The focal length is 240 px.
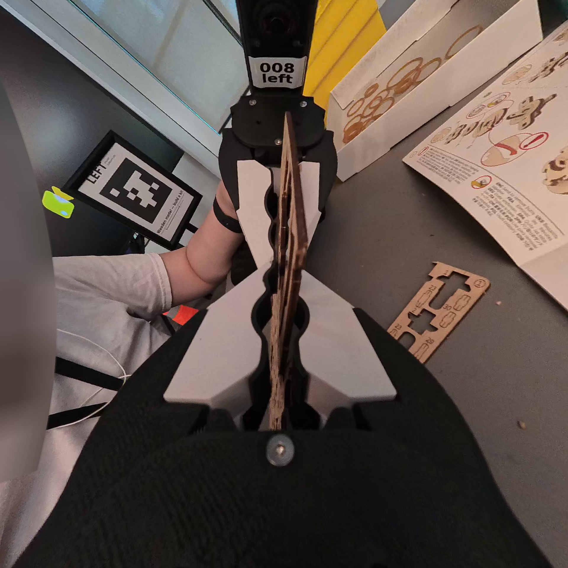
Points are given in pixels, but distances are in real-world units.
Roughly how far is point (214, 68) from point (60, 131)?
1.72 metres

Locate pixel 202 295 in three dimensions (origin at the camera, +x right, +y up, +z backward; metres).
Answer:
(-0.157, -0.021, -0.460)

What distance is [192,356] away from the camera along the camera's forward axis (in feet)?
0.25

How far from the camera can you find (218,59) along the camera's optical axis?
2140 millimetres

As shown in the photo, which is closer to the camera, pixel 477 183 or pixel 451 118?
pixel 477 183

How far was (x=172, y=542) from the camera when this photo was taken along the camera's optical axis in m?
0.04

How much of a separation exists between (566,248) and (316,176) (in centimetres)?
14.1

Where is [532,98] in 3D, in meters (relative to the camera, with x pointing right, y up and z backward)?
(0.147, 0.110, -0.141)

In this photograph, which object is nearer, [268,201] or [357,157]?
[268,201]

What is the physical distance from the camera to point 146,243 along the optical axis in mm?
2047

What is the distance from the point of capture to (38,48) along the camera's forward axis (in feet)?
3.10

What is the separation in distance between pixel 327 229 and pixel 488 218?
150mm

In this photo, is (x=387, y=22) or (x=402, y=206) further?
(x=387, y=22)

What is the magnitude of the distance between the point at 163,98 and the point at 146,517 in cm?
302.4

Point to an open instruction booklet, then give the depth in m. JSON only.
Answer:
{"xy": [491, 172], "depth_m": 0.133}

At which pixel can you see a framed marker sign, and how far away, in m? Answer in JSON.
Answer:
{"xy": [132, 190], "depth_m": 0.743}

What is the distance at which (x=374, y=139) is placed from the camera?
0.23 m

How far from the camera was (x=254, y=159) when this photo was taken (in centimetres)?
18.4

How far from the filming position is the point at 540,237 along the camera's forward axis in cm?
11.3
